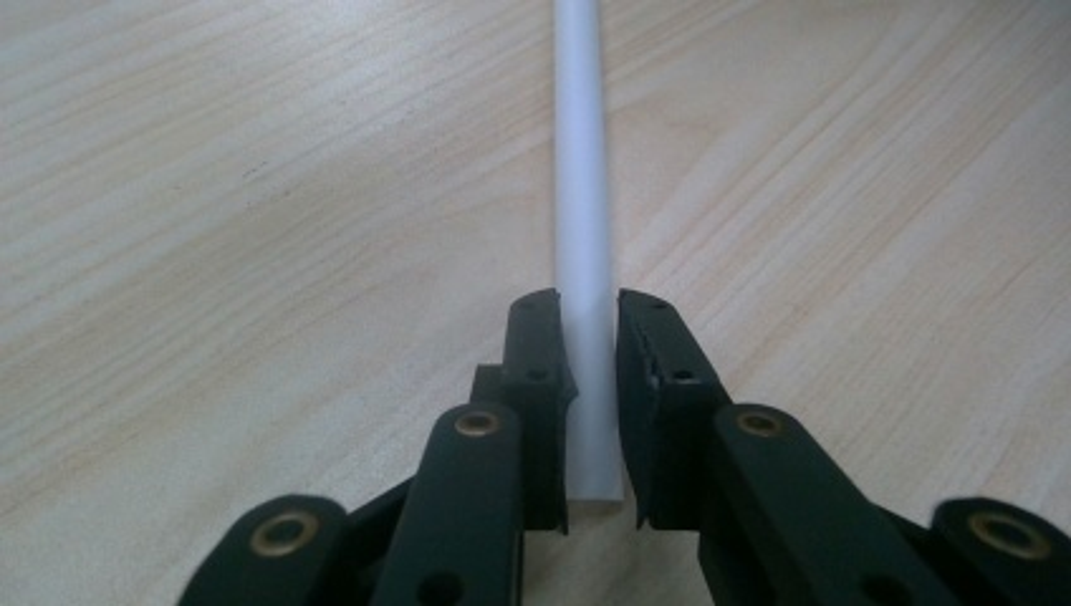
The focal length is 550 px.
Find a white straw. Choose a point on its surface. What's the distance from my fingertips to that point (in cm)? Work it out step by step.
Where the fingertips would meet: at (582, 339), depth ≈ 11.4 cm
White straw: at (584, 284), depth ≈ 10.2 cm
Forward = object depth - fingertip depth = 10.2 - 11.4 = -1.2 cm
Right of the fingertips ≈ -0.1 cm
Down from the fingertips ≈ -1.1 cm
Straight-line distance = √(forward² + right² + down²) = √((-1.2)² + (-0.1)² + (-1.1)²) = 1.6 cm
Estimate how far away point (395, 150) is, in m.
0.136
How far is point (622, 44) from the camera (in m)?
0.155
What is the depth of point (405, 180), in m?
0.133
